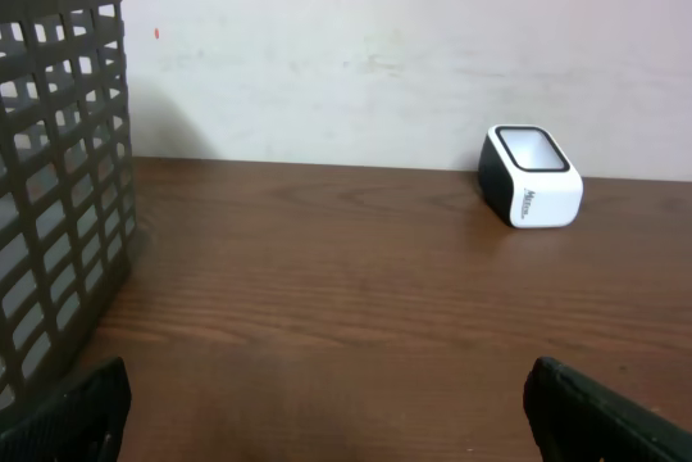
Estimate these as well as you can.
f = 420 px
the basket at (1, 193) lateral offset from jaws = left by 14.9 cm
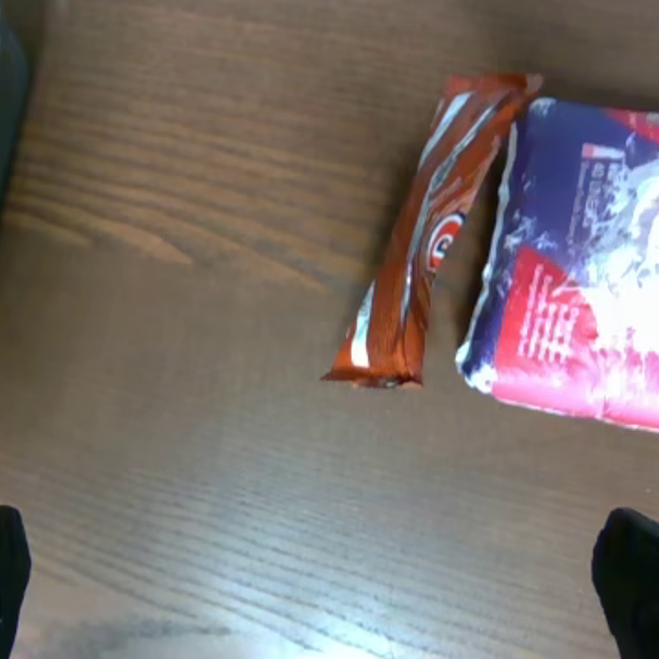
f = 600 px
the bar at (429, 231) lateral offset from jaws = right by 5.8 cm
